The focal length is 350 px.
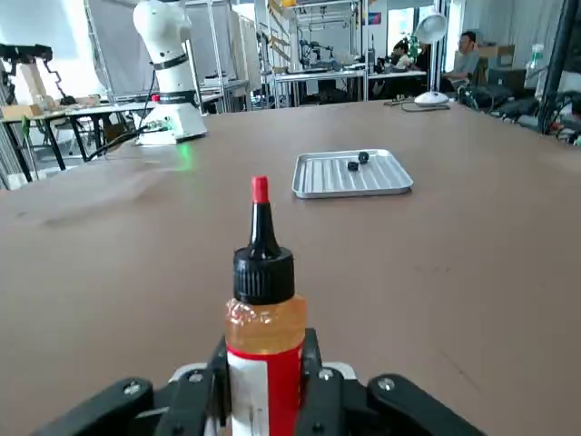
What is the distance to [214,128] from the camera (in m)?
1.340

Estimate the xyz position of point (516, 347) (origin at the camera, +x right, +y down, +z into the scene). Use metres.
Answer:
(0.167, 0.095, 0.260)

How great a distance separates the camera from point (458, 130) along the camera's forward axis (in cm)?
96.3

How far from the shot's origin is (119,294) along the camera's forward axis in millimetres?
366

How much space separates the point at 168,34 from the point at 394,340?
3.463ft

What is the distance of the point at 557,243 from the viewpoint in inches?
15.23

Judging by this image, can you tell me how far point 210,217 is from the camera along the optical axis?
1.755 feet

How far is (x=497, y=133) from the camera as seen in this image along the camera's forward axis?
904mm

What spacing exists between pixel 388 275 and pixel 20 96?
12.033 feet

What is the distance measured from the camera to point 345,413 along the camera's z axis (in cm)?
8.7

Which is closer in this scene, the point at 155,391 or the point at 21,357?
the point at 155,391

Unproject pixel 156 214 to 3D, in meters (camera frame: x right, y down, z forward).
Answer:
(-0.217, -0.008, 0.564)

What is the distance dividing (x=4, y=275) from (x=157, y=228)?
18.5 cm

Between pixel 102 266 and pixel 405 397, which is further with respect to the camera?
pixel 102 266

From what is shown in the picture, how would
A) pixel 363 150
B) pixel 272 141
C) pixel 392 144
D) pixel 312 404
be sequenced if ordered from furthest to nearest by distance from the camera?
pixel 272 141, pixel 392 144, pixel 363 150, pixel 312 404

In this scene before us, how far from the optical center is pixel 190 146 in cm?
105.8

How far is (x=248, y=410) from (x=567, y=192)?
59.0 centimetres

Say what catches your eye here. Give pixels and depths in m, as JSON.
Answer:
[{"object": "oil", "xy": [261, 332], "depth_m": 0.114}]
